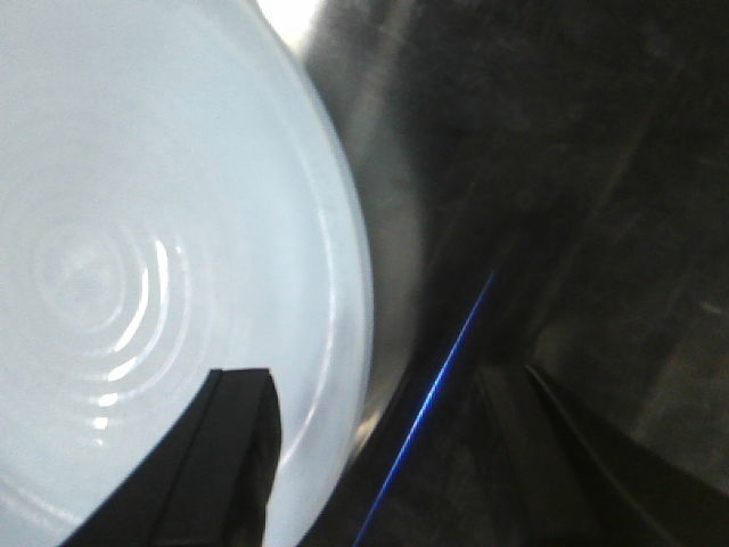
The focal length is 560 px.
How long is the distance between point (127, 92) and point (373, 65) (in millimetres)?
61

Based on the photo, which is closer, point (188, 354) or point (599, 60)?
point (599, 60)

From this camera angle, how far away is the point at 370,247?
0.443 feet

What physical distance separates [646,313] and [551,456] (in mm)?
55

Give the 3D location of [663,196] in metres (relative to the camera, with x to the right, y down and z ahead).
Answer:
(0.063, -0.012, 0.120)

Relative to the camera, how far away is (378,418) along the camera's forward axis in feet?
0.465

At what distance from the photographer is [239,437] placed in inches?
3.43

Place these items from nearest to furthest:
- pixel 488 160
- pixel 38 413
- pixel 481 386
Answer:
pixel 481 386 < pixel 488 160 < pixel 38 413

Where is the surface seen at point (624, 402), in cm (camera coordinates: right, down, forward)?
(5.9, 3.3, 12.7)

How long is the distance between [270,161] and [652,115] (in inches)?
3.29

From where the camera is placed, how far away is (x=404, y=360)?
138mm

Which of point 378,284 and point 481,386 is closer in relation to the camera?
point 481,386

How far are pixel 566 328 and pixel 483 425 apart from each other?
39 millimetres

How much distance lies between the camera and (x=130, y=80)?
140mm

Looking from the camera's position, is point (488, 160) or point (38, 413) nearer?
point (488, 160)

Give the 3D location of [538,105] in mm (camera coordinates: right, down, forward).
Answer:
(38, -33, 124)

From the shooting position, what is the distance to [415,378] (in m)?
0.138

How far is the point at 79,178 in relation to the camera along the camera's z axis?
0.488 feet

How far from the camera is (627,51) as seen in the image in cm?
11.8

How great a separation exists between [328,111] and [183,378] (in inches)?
3.09

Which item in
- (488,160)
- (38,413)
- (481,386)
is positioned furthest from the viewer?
(38,413)

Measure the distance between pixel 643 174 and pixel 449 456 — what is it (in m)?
0.079

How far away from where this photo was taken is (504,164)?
12.8 cm
